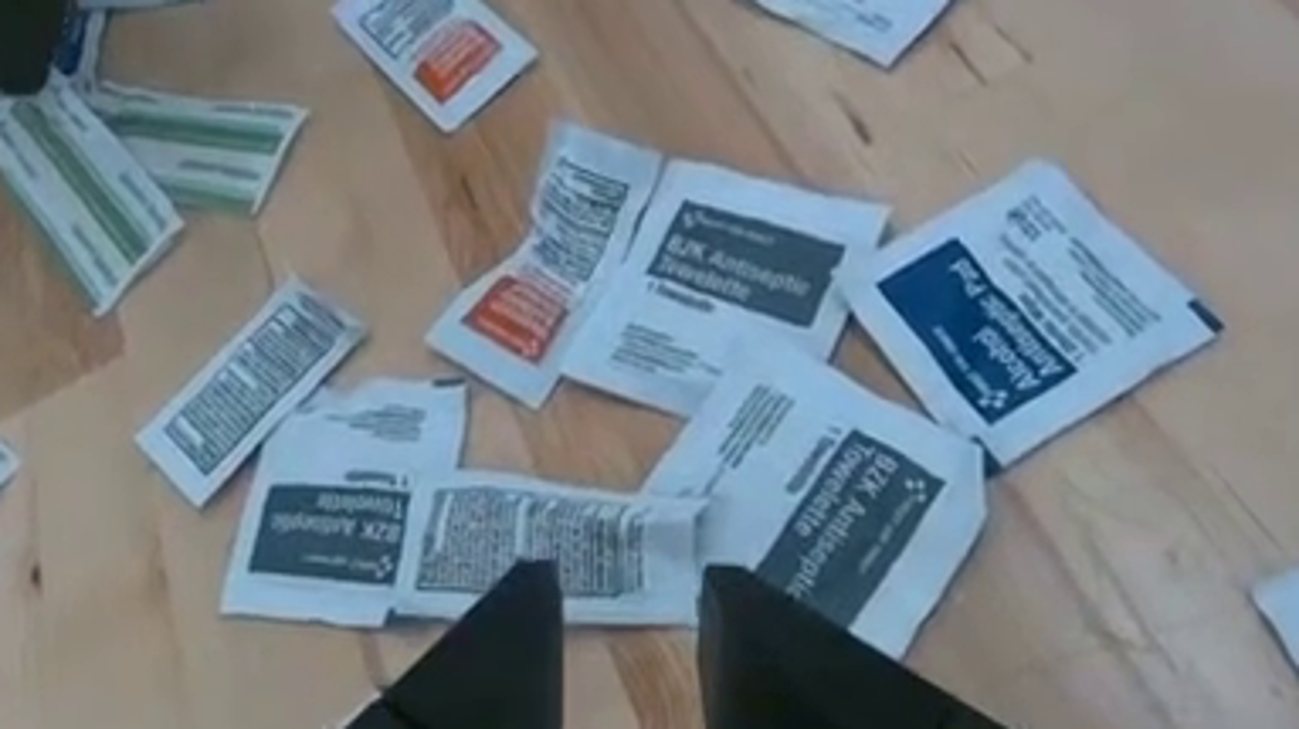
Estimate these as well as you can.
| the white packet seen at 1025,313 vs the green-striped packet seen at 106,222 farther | the green-striped packet |
